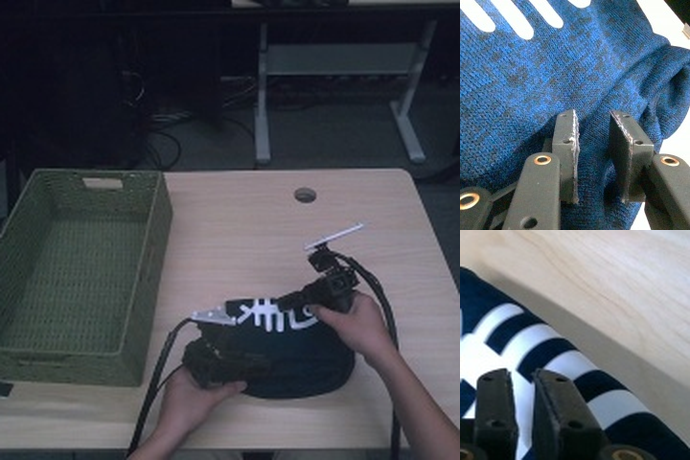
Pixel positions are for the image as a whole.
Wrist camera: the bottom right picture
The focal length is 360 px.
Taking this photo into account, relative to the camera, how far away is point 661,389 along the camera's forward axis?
0.141 metres

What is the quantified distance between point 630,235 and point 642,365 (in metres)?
0.056

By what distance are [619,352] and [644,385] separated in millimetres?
16

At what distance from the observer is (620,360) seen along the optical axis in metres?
0.149

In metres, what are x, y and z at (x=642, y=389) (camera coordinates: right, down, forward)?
(0.024, 0.017, 0.143)

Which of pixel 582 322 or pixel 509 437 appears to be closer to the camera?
pixel 509 437

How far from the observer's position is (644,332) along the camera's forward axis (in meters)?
0.149

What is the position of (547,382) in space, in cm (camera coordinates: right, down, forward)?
(-0.7, 1.0, 9.4)

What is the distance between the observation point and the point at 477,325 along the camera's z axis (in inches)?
5.31

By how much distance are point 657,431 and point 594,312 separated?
0.240 ft

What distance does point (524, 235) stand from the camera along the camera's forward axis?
0.186m

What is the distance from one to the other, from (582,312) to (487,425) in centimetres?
9.7

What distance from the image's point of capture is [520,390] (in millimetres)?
116

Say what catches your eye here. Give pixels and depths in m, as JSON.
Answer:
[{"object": "patterned cloth", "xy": [465, 350], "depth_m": 0.136}]

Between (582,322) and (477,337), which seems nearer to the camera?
(477,337)

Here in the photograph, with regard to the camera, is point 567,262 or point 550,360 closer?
point 550,360

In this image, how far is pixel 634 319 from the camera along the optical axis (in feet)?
0.500

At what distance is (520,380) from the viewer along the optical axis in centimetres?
11.7
